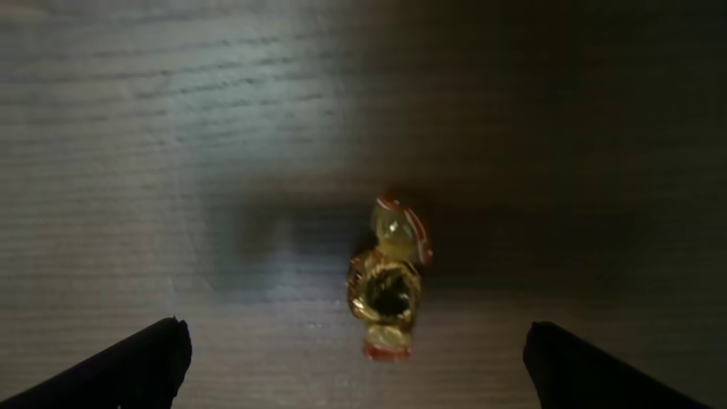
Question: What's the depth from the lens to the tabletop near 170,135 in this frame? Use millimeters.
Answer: Approximately 104 mm.

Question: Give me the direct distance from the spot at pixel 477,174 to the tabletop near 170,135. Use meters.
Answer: Approximately 0.088 m.

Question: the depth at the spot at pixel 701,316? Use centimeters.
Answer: Approximately 12.7 cm.

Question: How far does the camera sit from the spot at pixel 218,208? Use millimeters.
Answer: Approximately 112 mm.

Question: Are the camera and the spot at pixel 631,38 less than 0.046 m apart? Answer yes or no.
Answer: No.

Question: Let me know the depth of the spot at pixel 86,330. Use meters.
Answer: Approximately 0.128 m.

